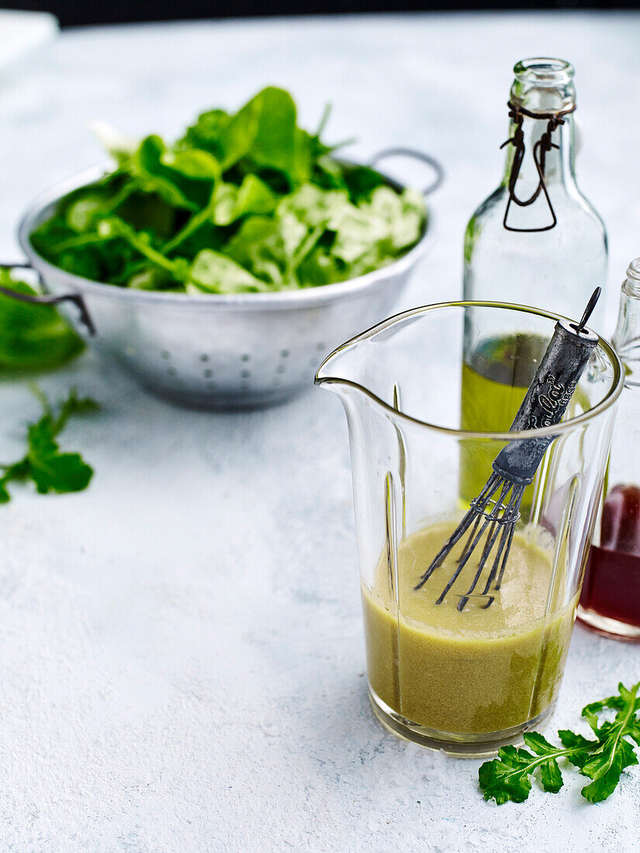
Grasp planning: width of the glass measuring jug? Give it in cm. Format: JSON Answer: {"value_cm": 10}
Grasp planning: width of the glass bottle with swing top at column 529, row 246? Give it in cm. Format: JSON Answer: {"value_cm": 7}
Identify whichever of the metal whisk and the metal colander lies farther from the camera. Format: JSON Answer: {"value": "metal colander"}
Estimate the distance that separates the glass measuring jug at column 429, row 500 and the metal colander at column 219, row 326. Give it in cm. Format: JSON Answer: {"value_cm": 19}
